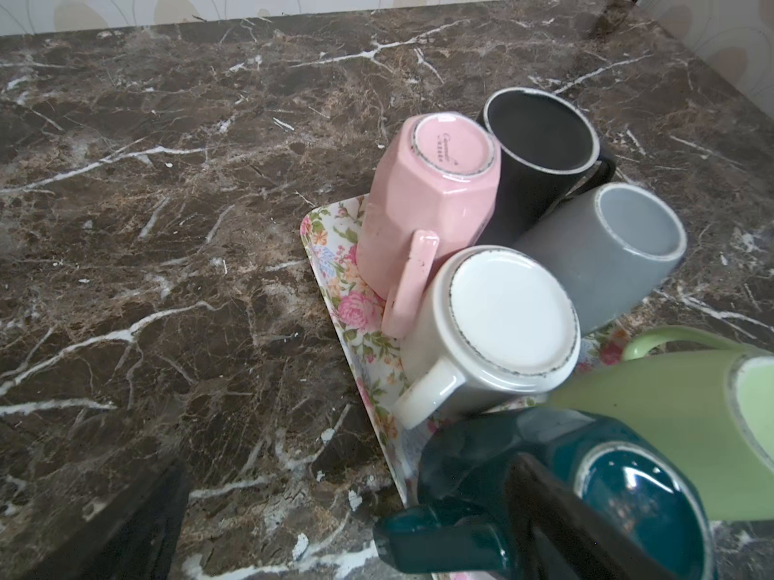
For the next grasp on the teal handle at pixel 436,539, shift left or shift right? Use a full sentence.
The teal handle at pixel 436,539 is positioned to the gripper's right.
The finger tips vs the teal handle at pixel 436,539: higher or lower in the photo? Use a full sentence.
The finger tips are higher in the photo.
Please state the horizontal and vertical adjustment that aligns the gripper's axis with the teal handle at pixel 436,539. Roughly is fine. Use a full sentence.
The in-plane displacement from the gripper axis to the teal handle at pixel 436,539 amounts to 4 cm to the right and 6 cm down.
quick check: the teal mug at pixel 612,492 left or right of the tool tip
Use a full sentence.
The side of the gripper that the teal mug at pixel 612,492 is on is the right.
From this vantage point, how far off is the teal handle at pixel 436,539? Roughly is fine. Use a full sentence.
The distance between the lens and the teal handle at pixel 436,539 is 14 cm.
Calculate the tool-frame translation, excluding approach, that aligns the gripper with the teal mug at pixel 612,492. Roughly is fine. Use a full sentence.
The in-plane displacement from the gripper axis to the teal mug at pixel 612,492 amounts to 9 cm to the right and 2 cm down.
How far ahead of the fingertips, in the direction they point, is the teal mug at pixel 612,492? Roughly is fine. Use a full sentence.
The remaining forward travel before the fingers are even with the teal mug at pixel 612,492 is 1 cm.
